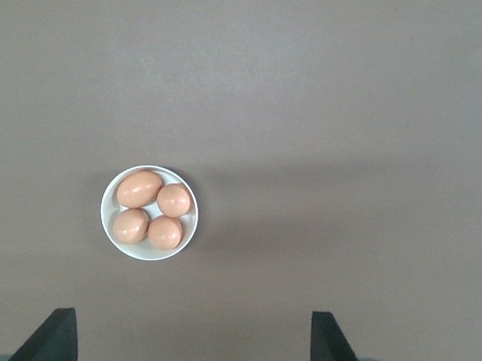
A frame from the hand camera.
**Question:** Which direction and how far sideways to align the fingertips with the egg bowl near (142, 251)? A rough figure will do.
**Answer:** left 9 cm

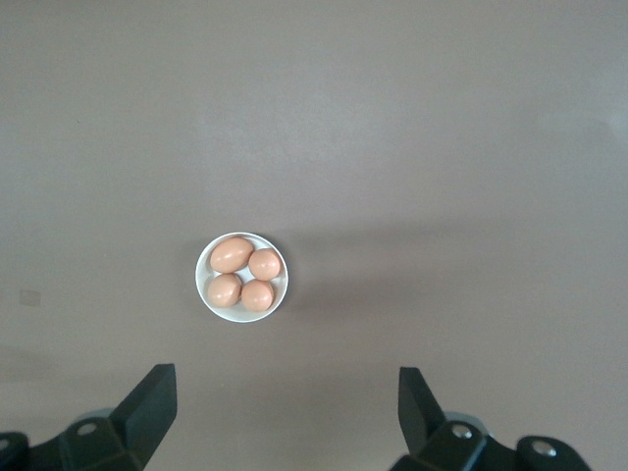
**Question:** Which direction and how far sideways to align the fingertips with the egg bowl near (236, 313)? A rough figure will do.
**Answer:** left 9 cm

